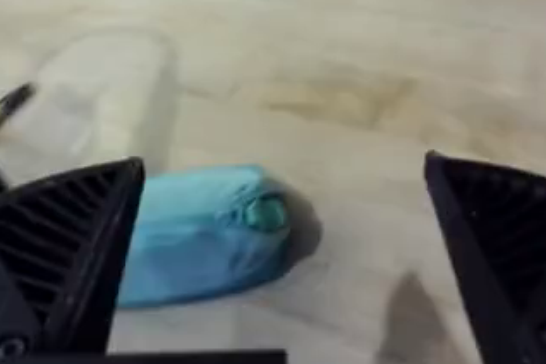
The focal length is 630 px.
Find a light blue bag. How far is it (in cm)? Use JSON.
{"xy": [210, 234], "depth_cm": 36.7}
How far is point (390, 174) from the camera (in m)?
0.420
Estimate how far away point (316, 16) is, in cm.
49.1
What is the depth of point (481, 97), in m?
0.417
